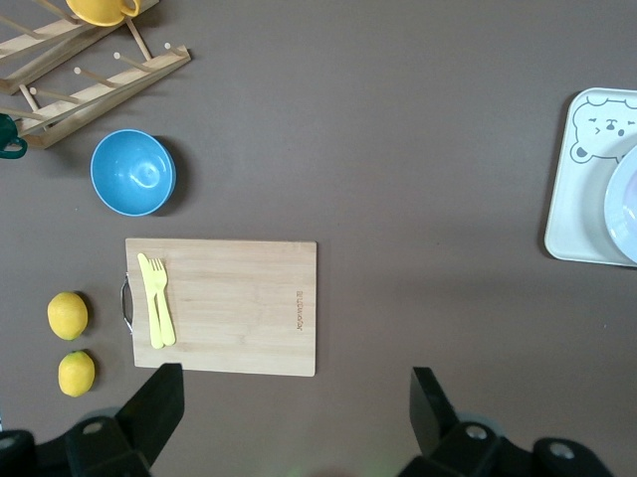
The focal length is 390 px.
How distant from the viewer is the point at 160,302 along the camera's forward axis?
0.670 m

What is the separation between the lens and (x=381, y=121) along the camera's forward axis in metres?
0.614

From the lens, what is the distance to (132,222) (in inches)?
26.27

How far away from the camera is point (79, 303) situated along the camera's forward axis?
67.1cm

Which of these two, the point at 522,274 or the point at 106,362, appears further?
the point at 106,362

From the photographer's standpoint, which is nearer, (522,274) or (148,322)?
(522,274)

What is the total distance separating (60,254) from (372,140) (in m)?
0.586

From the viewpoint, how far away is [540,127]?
23.61 inches

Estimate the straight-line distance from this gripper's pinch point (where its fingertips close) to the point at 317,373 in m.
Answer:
0.550

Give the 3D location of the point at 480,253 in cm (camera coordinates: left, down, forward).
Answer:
(-26.2, 1.8, 63.6)

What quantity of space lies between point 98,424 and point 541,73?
70.0 cm

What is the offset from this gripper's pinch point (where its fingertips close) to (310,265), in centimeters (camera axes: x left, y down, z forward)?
(0.9, -2.4, 48.1)

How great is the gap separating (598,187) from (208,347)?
2.294 ft

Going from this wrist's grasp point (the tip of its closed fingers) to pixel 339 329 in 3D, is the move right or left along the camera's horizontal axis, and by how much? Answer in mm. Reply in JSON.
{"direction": "right", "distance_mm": 42}

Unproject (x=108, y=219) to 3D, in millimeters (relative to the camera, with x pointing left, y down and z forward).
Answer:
(371, -41, 670)

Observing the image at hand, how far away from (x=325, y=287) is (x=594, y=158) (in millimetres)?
473

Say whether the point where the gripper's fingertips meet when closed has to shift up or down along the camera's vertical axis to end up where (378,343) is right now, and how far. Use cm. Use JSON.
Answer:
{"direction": "down", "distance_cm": 11.3}

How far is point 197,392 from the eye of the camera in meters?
0.708

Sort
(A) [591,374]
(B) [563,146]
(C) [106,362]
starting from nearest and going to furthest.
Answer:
(B) [563,146] → (A) [591,374] → (C) [106,362]

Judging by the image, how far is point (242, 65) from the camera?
2.016 feet

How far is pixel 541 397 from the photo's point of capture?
26.21 inches

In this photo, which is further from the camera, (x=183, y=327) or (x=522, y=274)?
(x=183, y=327)

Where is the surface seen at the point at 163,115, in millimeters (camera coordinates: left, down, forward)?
(262, -211, 636)

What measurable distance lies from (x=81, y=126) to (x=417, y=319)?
2.157 ft

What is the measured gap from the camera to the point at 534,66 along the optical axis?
0.586m

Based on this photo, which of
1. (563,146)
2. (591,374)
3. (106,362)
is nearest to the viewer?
(563,146)

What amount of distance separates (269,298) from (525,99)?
520mm
